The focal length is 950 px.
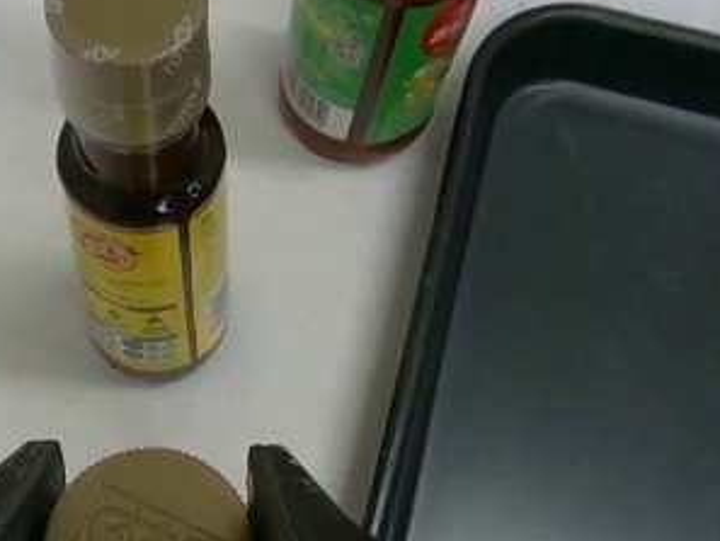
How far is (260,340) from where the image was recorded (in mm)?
299

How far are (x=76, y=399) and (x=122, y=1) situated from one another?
15.4 centimetres

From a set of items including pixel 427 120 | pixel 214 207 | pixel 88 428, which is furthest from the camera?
pixel 427 120

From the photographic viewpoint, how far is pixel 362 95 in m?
0.29

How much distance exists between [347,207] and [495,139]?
0.06 m

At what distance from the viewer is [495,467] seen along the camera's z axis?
0.29 m

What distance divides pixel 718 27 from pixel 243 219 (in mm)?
191

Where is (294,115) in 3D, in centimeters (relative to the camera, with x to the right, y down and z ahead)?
(-2.3, -5.1, 32.3)

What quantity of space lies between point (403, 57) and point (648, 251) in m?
0.12

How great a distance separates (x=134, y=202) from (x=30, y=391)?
0.366ft

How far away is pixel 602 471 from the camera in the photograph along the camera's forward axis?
301 mm

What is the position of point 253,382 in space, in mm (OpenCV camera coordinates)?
(-33, 35, 293)

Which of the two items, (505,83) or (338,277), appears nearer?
(338,277)

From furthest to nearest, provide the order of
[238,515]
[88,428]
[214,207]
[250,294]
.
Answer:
[250,294] → [88,428] → [214,207] → [238,515]

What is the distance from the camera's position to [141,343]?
0.26 metres

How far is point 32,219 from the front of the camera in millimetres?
303

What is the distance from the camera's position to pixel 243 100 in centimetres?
33.5

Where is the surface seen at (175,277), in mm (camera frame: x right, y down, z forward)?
(-44, 2, 223)

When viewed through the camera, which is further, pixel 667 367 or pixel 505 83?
pixel 505 83

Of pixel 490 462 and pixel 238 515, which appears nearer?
pixel 238 515

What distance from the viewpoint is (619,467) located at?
30.3cm

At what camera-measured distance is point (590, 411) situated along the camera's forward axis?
1.013ft

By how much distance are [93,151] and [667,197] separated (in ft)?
0.73
